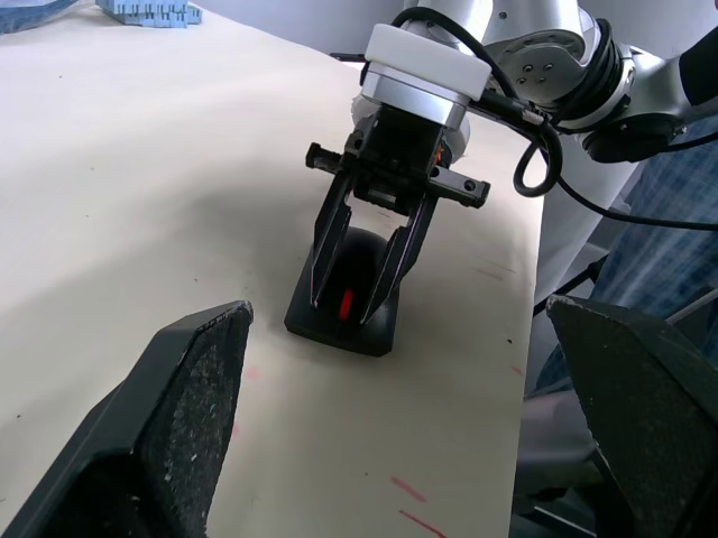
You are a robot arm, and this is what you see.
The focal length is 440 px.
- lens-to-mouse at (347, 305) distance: 22.6 centimetres.
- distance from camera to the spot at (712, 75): 27.5 centimetres.
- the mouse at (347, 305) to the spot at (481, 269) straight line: 13.9 centimetres.
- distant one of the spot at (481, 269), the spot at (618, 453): The spot at (481, 269).
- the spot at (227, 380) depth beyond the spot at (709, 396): 2.5 centimetres.
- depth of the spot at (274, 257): 26.4 centimetres.
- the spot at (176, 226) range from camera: 27.2 centimetres.
